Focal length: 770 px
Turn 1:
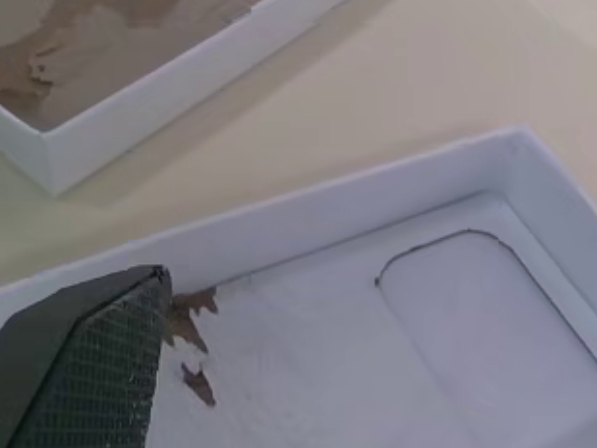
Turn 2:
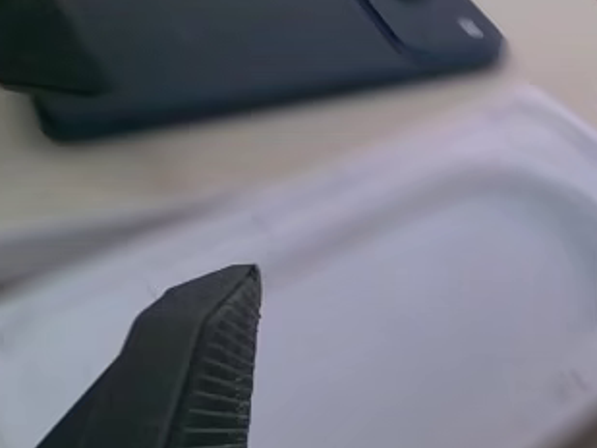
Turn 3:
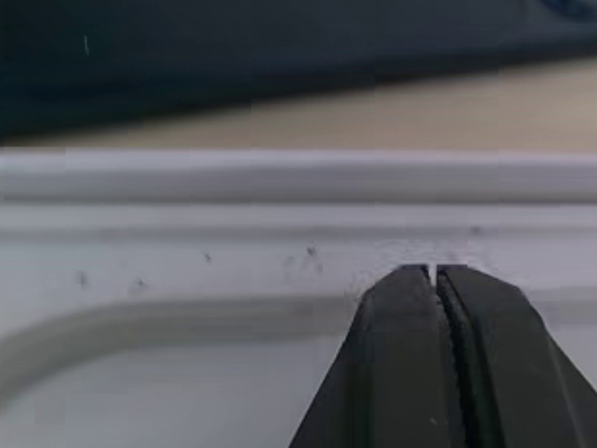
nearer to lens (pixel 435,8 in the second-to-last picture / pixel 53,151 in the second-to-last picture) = Pixel 53,151 in the second-to-last picture
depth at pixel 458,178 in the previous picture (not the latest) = 20.4 cm
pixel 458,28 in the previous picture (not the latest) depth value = 28.0 cm
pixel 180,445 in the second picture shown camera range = 6.5 cm
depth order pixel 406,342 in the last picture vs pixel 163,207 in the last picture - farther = Pixel 163,207 in the last picture
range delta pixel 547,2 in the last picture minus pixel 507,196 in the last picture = 3.6 cm
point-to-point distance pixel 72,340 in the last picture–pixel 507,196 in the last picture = 6.9 cm
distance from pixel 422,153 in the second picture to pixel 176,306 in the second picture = 14.4 cm
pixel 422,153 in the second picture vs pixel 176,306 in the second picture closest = Pixel 176,306 in the second picture
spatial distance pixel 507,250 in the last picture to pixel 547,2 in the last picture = 6.8 cm
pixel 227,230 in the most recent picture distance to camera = 10.9 cm
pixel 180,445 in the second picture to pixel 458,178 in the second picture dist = 15.2 cm
